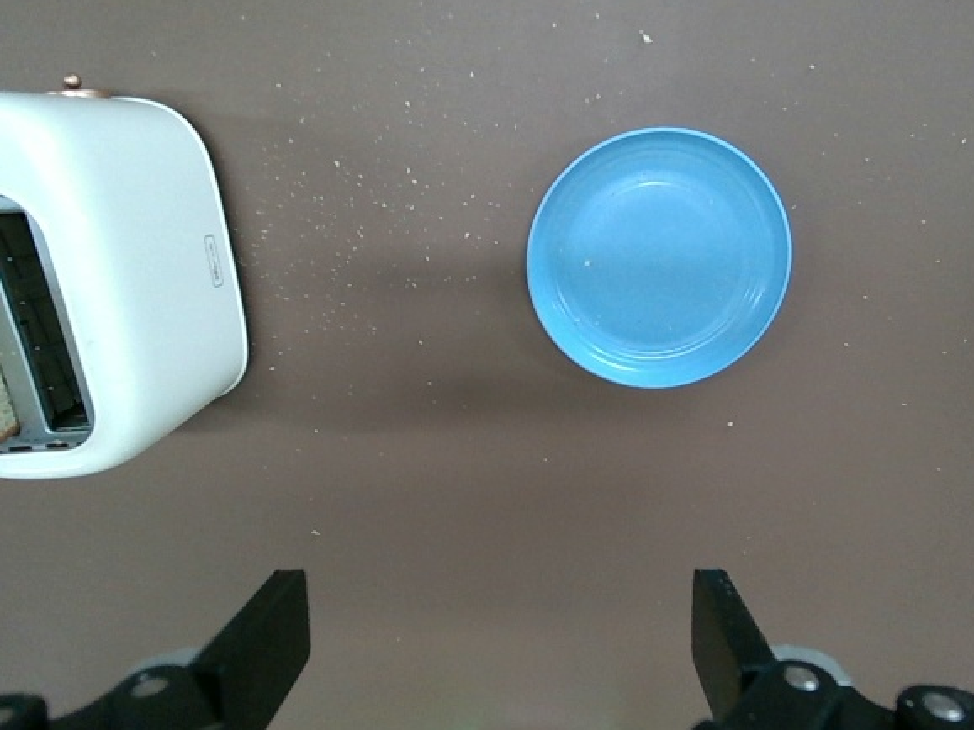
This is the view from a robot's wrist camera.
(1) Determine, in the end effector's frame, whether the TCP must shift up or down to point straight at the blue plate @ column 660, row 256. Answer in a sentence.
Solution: In gripper coordinates, the vertical direction toward the blue plate @ column 660, row 256 is up.
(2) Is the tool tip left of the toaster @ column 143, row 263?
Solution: no
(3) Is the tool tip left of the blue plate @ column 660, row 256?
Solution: yes
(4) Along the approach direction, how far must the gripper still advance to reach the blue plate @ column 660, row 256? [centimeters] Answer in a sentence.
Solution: The along-axis distance from the fingertips to the blue plate @ column 660, row 256 works out to 34.8 cm.
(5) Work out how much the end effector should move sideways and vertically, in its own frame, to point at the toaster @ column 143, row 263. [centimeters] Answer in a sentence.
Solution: The alignment correction needed for the toaster @ column 143, row 263 in the gripper frame is 23.1 cm to the left and 8.6 cm up.
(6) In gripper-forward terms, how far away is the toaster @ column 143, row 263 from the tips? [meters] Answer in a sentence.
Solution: Along the gripper's pointing direction, the toaster @ column 143, row 263 lies ahead of the fingertips by 0.234 m.
